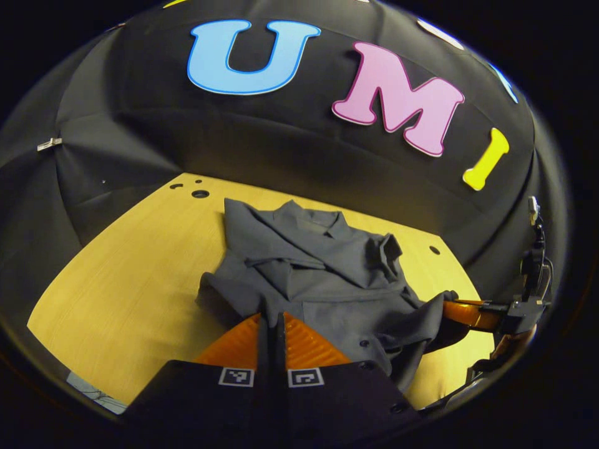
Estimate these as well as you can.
The distance from the camera to the spot at (400, 167) exceeds that to the spot at (302, 113) by 9.1 cm.
The spot at (428, 154) sits 46.4 cm from the camera.
The photo places the spot at (102, 228) at a depth of 49.5 cm.
In this image, the depth of the spot at (440, 205) is roughly 61.0 cm.
